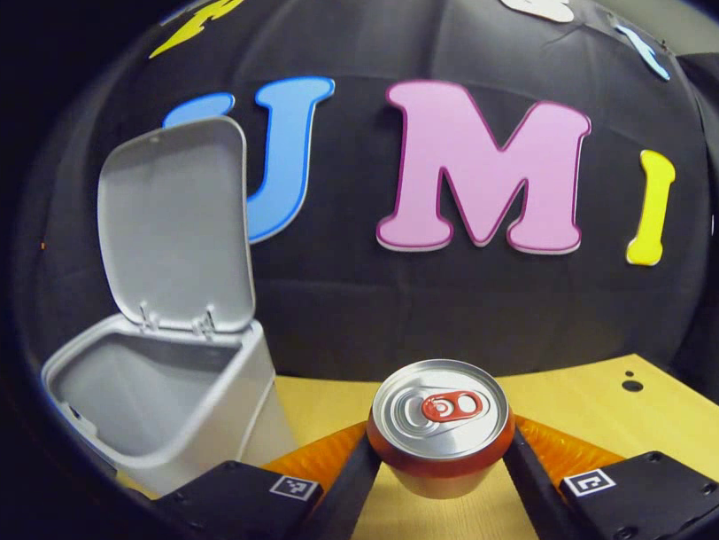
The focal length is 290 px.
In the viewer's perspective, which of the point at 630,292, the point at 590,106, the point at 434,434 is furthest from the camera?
the point at 630,292

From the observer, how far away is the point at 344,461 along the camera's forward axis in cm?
9.2

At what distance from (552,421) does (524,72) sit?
0.712m

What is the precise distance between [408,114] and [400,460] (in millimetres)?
443

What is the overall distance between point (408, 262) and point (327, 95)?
1.098 ft

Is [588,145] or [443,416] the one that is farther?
[588,145]

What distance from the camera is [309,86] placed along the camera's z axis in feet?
1.190

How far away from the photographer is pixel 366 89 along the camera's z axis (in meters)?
0.363

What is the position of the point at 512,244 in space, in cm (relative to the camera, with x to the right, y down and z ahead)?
(24.5, -5.0, 40.9)

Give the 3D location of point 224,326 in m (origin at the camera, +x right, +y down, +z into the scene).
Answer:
(-0.127, 0.055, 0.235)

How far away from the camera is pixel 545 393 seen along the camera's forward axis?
0.430 m

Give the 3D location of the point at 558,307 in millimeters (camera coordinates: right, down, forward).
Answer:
(380, 83, 446)

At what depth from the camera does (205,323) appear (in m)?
0.236

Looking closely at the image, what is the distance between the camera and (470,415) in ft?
0.290

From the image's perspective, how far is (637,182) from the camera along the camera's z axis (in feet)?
1.087

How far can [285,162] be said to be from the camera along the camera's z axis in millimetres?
401

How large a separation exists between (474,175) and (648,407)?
63.5cm

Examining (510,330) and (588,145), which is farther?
(510,330)

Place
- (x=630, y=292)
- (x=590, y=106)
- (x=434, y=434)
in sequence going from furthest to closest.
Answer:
(x=630, y=292) > (x=590, y=106) > (x=434, y=434)

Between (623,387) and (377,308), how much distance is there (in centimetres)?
57.9

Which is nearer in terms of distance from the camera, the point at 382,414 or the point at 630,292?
the point at 382,414

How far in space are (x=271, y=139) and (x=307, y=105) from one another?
80mm

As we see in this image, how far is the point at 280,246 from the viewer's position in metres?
0.445
